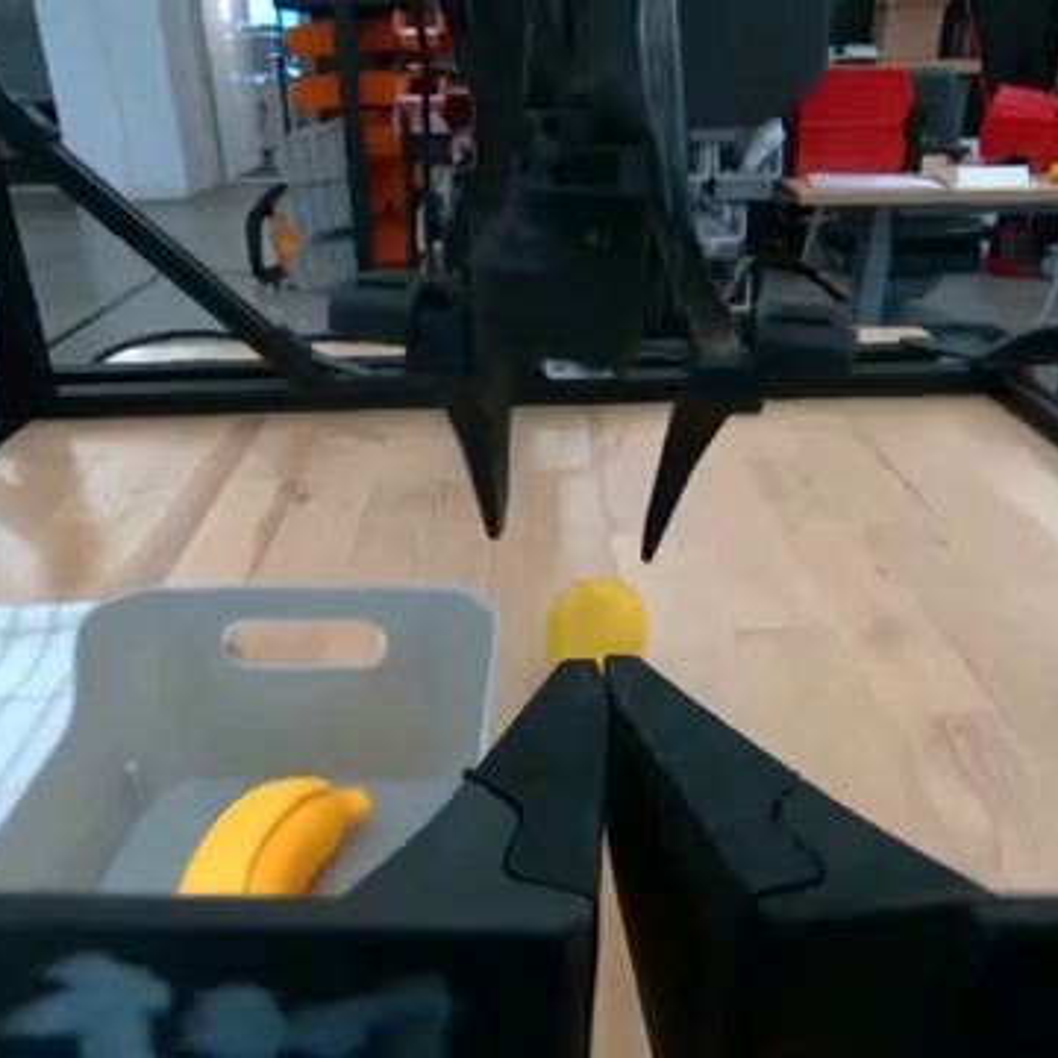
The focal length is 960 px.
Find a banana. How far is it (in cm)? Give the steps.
Location: (274, 839)
Opposite edges: (227, 806), (313, 877)
Size in the image = √((313 − 227)² + (877 − 806)²) = 112 px
True size ≈ 3.5 cm
Depth = focal length × true size ÷ size in the image = 960 × 3.5 ÷ 112 = 30.0 cm
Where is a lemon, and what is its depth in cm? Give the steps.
Location: (601, 621)
Opposite edges: (548, 620), (645, 620)
Size in the image = 645 − 548 = 97 px
True size ≈ 3.9 cm
Depth = focal length × true size ÷ size in the image = 960 × 3.9 ÷ 97 = 38.6 cm
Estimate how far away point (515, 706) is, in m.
0.390
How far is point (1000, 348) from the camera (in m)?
0.698
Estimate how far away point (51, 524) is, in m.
0.553
